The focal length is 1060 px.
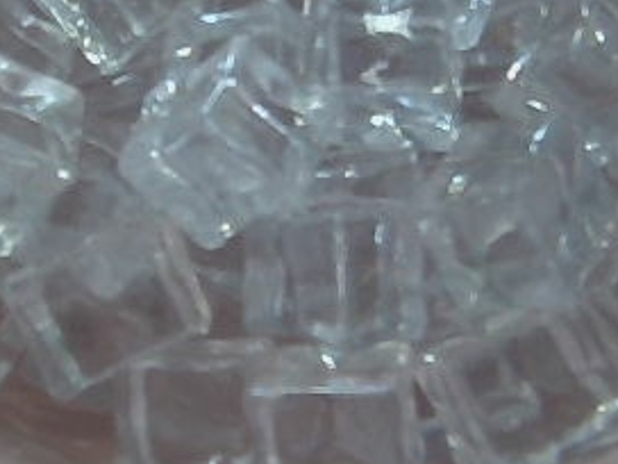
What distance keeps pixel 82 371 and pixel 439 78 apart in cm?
7.5

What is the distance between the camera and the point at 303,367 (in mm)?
163

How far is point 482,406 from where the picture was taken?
0.16 metres

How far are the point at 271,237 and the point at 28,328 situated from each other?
0.04 m

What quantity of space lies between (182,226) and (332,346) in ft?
0.10

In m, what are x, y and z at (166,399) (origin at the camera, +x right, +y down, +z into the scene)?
(-0.022, 0.026, 0.163)

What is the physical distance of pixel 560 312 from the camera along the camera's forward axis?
165 mm

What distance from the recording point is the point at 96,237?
166 mm

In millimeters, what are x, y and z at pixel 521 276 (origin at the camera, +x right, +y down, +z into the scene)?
(32, 7, 167)

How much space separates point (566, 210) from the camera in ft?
0.56

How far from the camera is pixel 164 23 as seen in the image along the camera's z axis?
0.18 m

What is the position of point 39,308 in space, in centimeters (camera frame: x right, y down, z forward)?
(-4.2, 1.2, 16.5)

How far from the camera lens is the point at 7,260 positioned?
0.17 meters

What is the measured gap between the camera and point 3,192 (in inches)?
6.31

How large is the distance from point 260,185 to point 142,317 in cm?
2.8

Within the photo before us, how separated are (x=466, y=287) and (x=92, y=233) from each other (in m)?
0.06

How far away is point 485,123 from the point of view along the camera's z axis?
176 millimetres

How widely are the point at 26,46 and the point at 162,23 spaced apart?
2.4 cm
